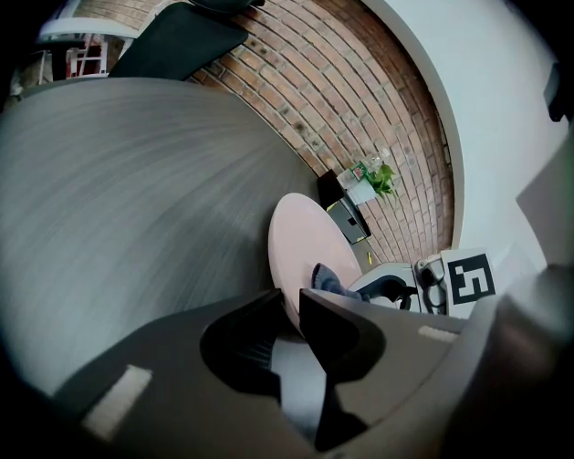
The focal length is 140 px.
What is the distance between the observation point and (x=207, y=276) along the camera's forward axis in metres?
0.098

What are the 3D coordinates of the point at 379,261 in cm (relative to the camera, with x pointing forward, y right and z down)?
(102.0, 77.2, 27.4)

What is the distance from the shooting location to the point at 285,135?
52.3 centimetres

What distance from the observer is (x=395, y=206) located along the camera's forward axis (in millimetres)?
682

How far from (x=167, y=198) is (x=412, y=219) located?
1.116 m

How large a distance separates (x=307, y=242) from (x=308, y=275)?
61 mm

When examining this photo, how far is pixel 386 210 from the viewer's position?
2.319 feet

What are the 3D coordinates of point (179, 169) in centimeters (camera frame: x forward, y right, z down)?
(11.5, -11.3, -6.2)

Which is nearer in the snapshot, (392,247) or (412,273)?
(412,273)

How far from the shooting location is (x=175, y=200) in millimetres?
102

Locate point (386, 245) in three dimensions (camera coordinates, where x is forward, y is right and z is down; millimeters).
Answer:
(896, 741, 128)

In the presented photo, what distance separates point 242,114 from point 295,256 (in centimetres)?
44.2

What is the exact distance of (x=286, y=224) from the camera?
179mm

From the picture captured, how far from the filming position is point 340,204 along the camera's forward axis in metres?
0.384

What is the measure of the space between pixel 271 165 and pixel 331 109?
42.7 cm

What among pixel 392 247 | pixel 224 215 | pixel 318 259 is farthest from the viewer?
pixel 392 247

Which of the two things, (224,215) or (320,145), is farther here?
(320,145)

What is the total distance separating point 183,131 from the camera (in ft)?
0.451

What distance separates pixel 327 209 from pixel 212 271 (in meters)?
0.360

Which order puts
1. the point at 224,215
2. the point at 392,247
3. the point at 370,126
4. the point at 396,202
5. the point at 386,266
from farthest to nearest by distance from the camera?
the point at 392,247 → the point at 396,202 → the point at 370,126 → the point at 386,266 → the point at 224,215

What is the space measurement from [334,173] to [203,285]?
0.560 metres

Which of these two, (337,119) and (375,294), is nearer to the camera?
(375,294)

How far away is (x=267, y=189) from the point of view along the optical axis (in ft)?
0.753
